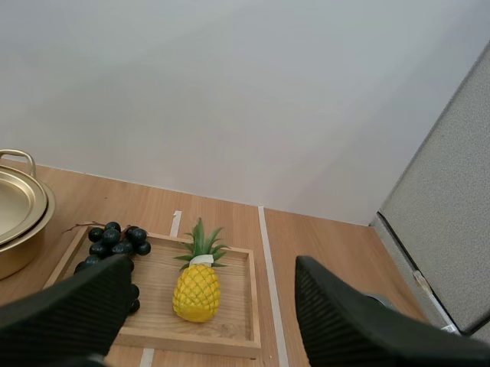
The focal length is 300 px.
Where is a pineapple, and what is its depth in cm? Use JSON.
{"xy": [196, 292], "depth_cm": 34.5}
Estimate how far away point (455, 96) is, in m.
0.518
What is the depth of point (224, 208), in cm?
59.1
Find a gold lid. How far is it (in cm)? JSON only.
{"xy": [23, 195], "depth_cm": 39.0}
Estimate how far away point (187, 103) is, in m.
0.498
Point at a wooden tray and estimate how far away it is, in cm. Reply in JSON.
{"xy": [232, 334], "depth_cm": 37.1}
